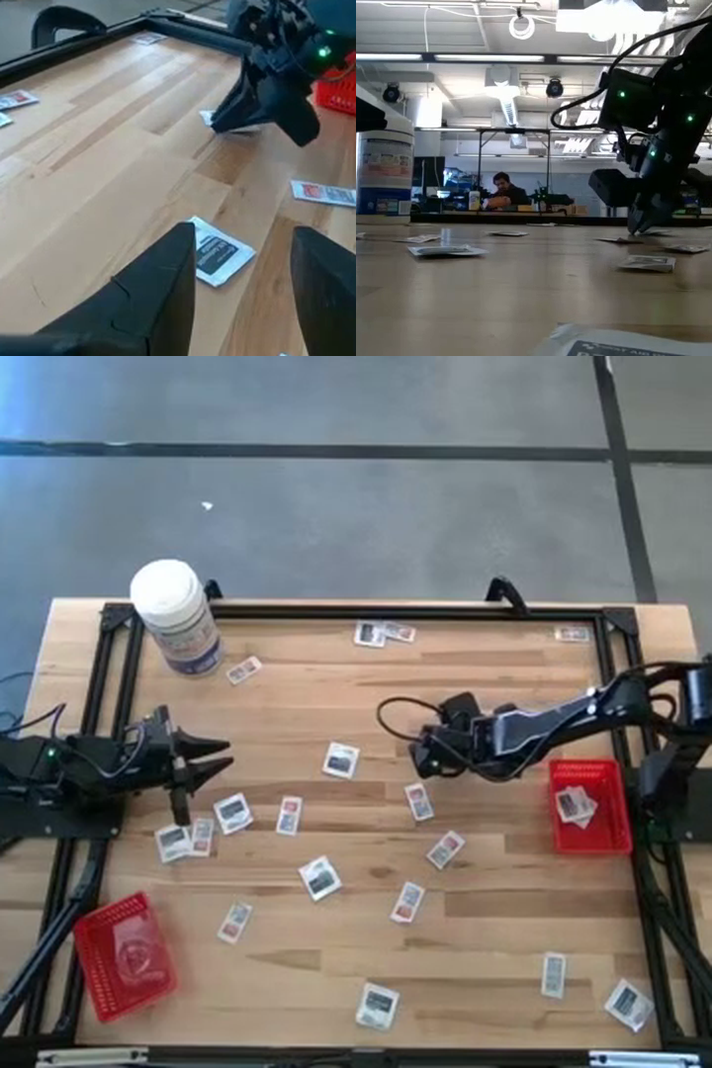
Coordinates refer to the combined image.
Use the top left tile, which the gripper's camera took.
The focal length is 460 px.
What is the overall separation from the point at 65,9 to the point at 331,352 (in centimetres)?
65.1

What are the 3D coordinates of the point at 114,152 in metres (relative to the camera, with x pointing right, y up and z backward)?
(-0.058, 0.024, -0.426)

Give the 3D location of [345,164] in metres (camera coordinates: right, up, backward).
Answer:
(0.177, 0.014, -0.466)

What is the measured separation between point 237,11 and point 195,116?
14.2 centimetres

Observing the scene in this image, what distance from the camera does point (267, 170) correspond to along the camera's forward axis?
0.432 metres

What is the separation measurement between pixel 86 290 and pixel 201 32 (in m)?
0.579

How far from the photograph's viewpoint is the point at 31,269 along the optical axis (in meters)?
0.293

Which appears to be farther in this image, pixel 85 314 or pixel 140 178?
pixel 140 178

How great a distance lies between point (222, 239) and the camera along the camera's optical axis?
338mm

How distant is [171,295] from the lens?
70mm

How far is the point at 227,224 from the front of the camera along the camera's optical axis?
354mm

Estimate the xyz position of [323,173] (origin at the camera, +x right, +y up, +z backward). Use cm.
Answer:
(14.5, 0.5, -44.4)

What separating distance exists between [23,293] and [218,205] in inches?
6.50

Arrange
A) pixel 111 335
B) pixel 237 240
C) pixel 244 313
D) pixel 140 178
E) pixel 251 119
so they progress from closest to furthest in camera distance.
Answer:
pixel 111 335
pixel 244 313
pixel 237 240
pixel 140 178
pixel 251 119

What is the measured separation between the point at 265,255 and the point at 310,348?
9.48 inches

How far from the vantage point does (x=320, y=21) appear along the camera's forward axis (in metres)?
0.341

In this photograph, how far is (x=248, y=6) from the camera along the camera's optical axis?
39.2 centimetres

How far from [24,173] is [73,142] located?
6.5cm

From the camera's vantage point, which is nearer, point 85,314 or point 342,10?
point 85,314

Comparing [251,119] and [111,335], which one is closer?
[111,335]

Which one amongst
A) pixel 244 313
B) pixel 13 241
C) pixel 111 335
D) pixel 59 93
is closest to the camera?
pixel 111 335

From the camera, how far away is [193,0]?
3680 mm

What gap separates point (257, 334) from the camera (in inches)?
10.59
